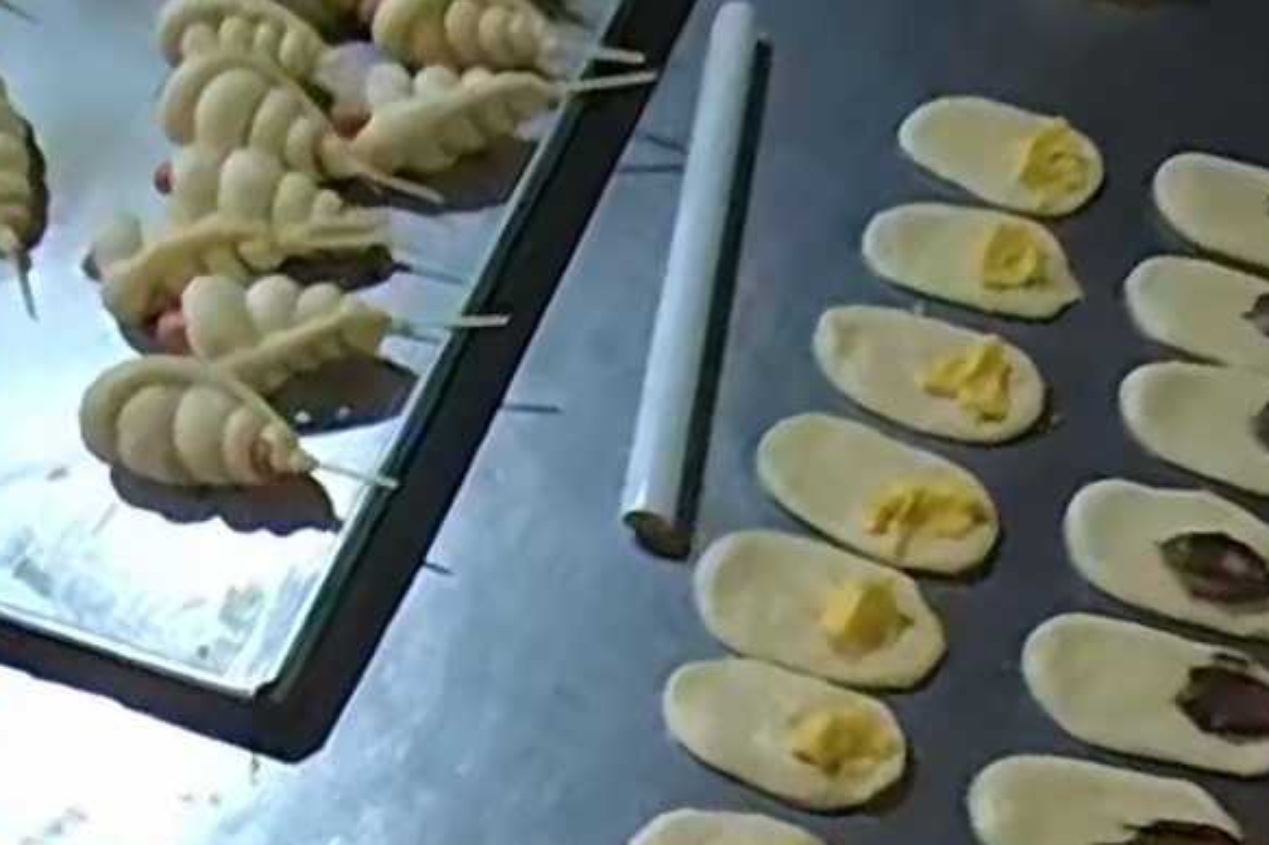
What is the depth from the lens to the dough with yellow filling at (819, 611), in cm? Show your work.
Edges: (692, 573), (945, 647)
Actual span across the line of sight ~ 10.4 cm
Apparent span = sqrt((945 - 692)**2 + (647 - 573)**2) = 264 px
Focal length ~ 1510 px
Depth = focal length * actual span / apparent span = 1510 * 10.4 / 264 = 59.5 cm
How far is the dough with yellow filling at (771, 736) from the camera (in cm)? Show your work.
Edges: (661, 698), (905, 775)
Actual span across the line of sight ~ 9.7 cm
Apparent span = sqrt((905 - 661)**2 + (775 - 698)**2) = 256 px
Depth = focal length * actual span / apparent span = 1510 * 9.7 / 256 = 57.2 cm
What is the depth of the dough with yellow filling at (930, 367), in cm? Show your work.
Edges: (811, 345), (1047, 407)
Actual span across the line of sight ~ 10.5 cm
Apparent span = sqrt((1047 - 811)**2 + (407 - 345)**2) = 244 px
Depth = focal length * actual span / apparent span = 1510 * 10.5 / 244 = 65.0 cm
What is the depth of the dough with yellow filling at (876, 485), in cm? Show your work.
Edges: (757, 446), (996, 546)
Actual span across the line of sight ~ 10.6 cm
Apparent span = sqrt((996 - 757)**2 + (546 - 446)**2) = 259 px
Depth = focal length * actual span / apparent span = 1510 * 10.6 / 259 = 61.8 cm
